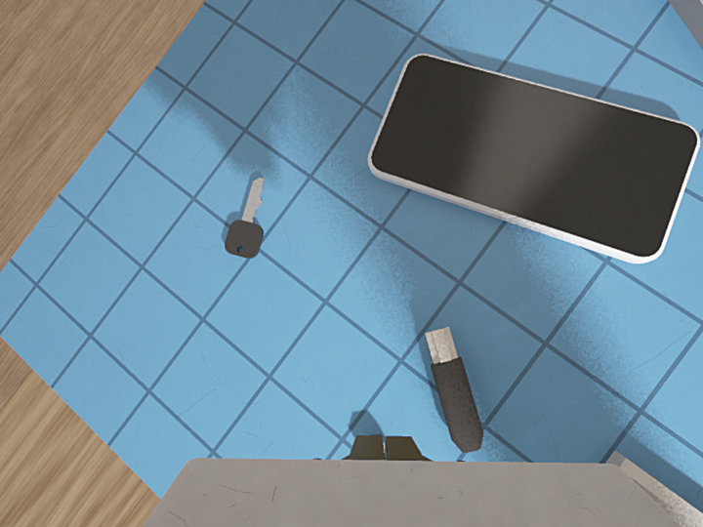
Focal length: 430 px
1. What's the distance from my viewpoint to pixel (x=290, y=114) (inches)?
It's roughly 9.5 in from the lens.
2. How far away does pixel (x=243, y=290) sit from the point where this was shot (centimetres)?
Estimated at 23.2 cm.
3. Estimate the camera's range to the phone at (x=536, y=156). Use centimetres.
Roughly 20.8 cm.
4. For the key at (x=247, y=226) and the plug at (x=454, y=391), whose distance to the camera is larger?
The key is the farther one.
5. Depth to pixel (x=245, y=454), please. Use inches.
8.7 in, roughly.
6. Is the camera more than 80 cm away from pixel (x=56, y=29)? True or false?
true
